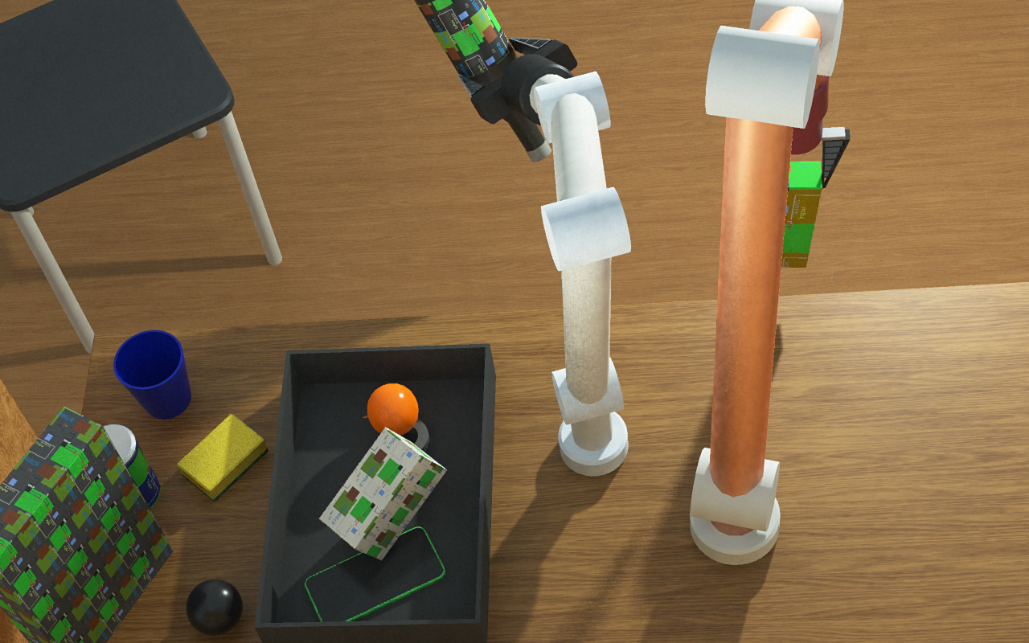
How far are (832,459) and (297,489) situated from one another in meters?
0.664

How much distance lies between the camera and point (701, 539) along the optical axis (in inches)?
80.30

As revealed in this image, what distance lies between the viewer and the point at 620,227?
162.2 centimetres

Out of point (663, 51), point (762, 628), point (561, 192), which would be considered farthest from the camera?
point (663, 51)

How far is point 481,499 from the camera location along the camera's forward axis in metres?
2.049

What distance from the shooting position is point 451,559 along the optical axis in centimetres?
208.8

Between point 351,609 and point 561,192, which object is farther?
point 351,609

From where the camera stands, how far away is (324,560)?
2104 mm

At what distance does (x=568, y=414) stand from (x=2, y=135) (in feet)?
4.563

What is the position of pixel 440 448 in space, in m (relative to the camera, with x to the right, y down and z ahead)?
(-0.093, 0.160, 2.177)

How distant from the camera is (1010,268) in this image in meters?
3.158

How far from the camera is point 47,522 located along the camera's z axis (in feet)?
6.114

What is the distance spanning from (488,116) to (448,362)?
33.4cm

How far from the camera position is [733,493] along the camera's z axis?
6.433 feet

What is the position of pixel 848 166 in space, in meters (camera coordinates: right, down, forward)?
(0.642, -0.297, 3.326)

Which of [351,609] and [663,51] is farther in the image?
[663,51]

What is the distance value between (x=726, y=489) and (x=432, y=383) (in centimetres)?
45.5
